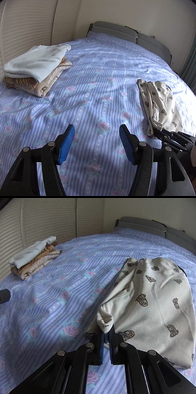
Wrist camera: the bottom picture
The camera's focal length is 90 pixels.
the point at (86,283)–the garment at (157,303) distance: 140 millimetres
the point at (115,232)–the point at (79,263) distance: 1272 millimetres
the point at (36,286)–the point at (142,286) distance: 231 millimetres
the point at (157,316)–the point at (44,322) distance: 171 millimetres
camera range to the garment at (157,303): 119 millimetres
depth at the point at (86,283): 191 millimetres
